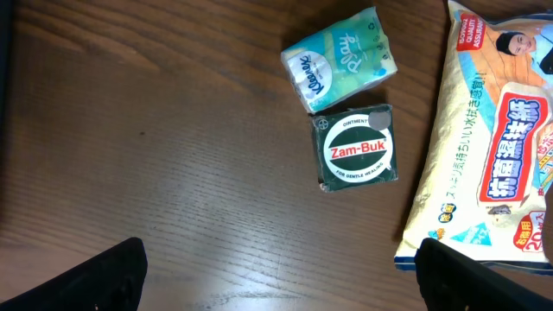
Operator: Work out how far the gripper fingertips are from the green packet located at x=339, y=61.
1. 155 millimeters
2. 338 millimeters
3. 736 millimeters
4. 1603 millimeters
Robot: 1
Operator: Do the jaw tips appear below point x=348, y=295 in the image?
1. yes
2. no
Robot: 2
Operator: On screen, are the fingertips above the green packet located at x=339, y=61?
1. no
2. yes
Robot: 1
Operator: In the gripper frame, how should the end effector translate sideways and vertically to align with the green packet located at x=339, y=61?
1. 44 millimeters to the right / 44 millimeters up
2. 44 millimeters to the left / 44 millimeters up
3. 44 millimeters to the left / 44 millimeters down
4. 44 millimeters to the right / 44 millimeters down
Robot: 1
